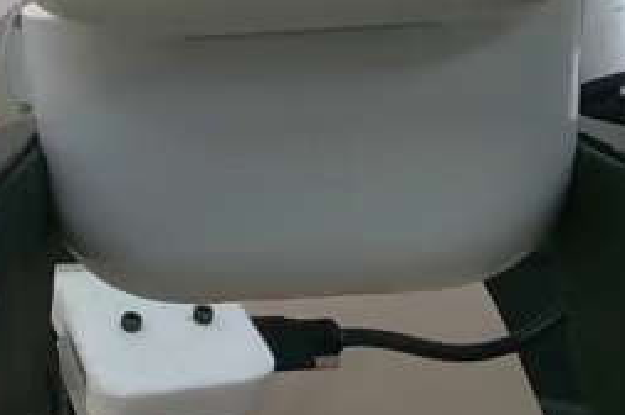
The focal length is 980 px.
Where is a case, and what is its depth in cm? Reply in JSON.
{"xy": [307, 119], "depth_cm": 8.6}
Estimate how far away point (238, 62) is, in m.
0.084
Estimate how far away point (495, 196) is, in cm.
8.8
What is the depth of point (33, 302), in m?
0.088
